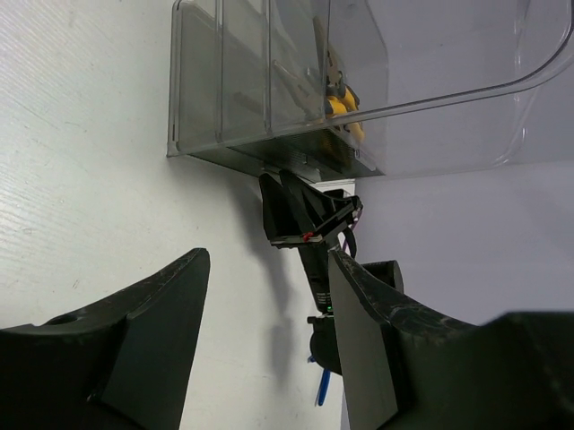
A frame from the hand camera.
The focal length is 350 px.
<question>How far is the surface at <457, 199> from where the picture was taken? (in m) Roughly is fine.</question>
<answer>Roughly 0.87 metres from the viewpoint.</answer>
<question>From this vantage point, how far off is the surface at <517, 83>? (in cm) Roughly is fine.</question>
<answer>Roughly 21 centimetres.</answer>
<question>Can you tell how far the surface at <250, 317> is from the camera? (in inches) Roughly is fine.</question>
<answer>The camera is 18 inches from the surface at <250, 317>.</answer>
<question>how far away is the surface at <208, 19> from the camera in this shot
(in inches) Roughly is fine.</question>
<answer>Around 13 inches.</answer>
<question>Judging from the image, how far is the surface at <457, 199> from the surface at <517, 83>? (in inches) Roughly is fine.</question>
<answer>Roughly 29 inches.</answer>
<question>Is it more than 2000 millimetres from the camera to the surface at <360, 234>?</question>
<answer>no</answer>
